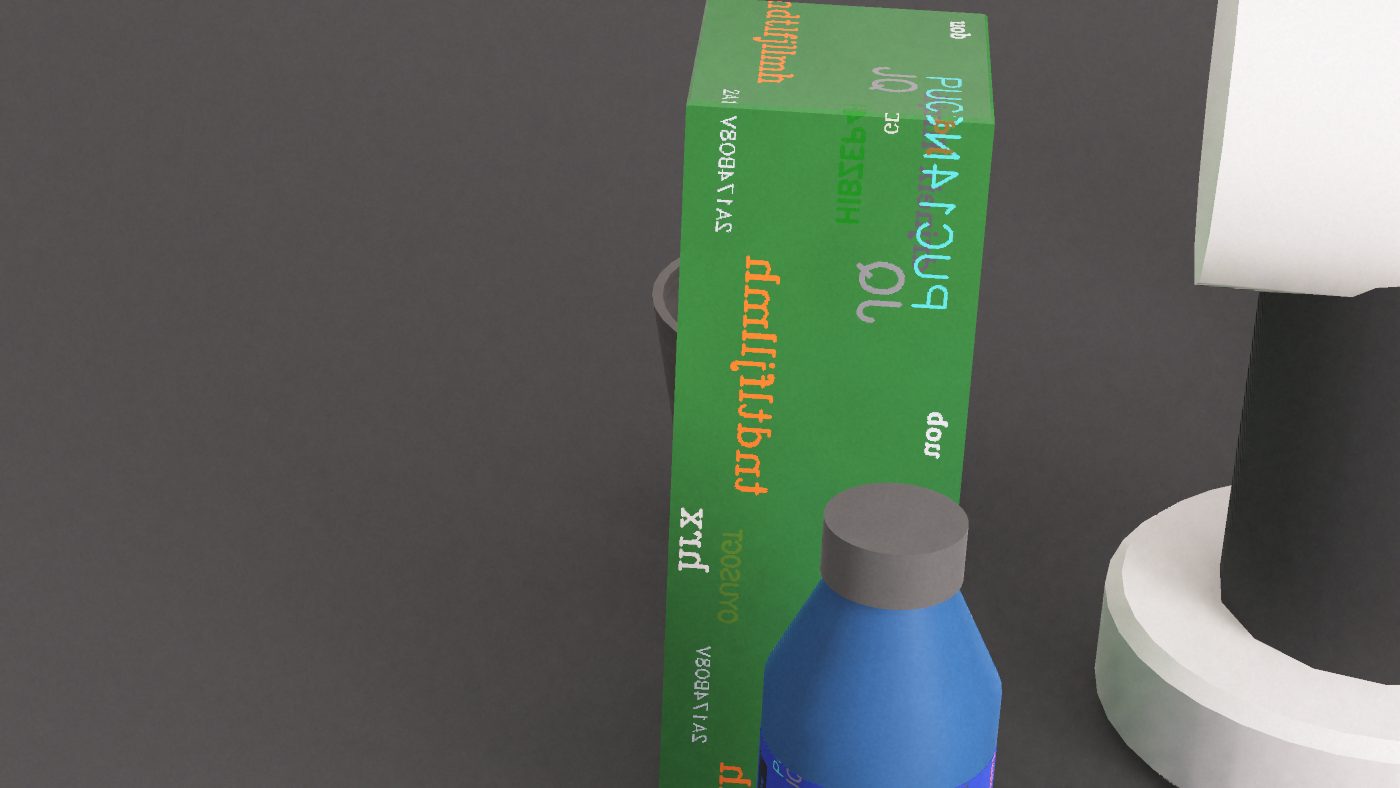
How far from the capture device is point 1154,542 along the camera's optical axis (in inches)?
30.43

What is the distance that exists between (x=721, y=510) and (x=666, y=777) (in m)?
0.077

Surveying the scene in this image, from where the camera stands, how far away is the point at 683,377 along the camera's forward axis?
0.650 meters

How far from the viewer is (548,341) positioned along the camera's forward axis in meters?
0.946

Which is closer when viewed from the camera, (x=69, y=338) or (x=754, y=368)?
(x=754, y=368)

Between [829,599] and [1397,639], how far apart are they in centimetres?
18.9

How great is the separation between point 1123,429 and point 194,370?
0.298m

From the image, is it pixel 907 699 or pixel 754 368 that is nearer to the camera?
pixel 907 699

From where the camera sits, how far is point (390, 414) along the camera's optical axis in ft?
2.938

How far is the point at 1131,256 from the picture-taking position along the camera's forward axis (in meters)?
1.026

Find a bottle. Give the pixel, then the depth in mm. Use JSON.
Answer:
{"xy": [883, 656], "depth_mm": 583}

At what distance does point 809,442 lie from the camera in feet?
2.151

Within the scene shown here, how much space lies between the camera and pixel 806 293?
2.094 feet

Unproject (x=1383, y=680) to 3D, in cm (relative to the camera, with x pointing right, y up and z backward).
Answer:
(17.1, -7.2, -71.4)

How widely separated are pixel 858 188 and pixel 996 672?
110 millimetres

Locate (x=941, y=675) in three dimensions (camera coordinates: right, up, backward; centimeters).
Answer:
(5.0, -5.8, -58.6)

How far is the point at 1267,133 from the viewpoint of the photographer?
642mm

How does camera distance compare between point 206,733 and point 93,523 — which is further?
point 93,523
